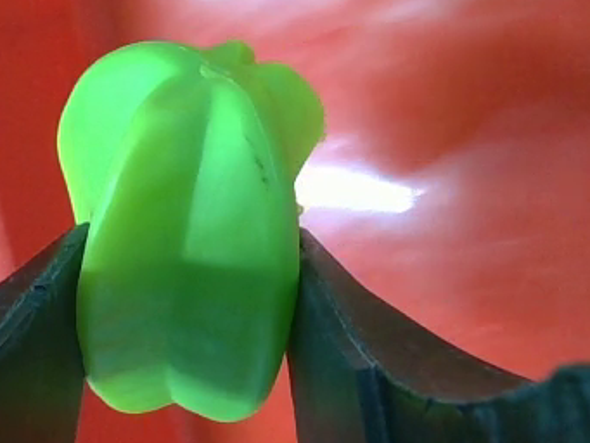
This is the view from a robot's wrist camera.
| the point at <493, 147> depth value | 232 mm. |
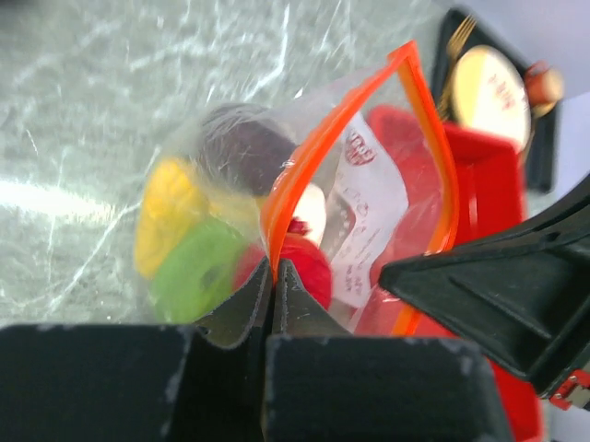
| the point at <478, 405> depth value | 29 mm. |
